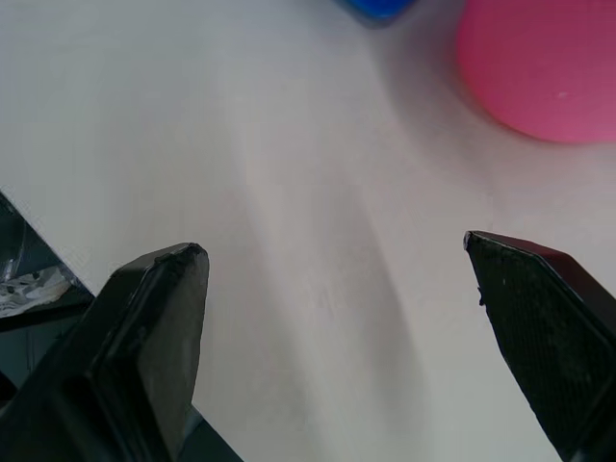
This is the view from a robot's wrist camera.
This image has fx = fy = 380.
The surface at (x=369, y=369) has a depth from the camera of 14.0cm.
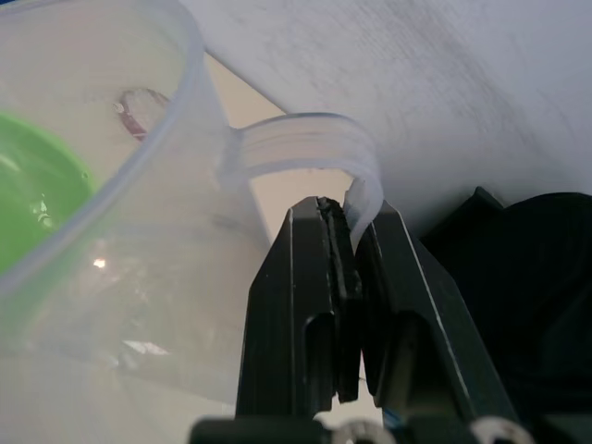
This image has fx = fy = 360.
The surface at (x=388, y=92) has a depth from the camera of 57.3cm.
